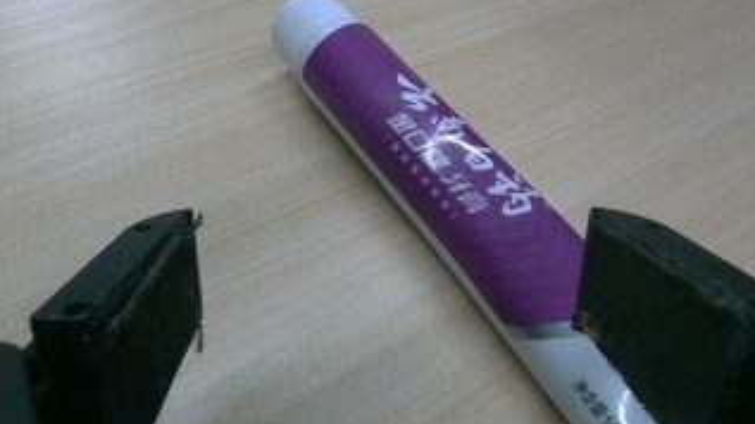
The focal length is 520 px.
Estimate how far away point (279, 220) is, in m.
0.154
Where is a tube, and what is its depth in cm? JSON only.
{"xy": [453, 179], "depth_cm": 14.1}
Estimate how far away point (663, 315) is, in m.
0.073
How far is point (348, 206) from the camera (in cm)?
16.0
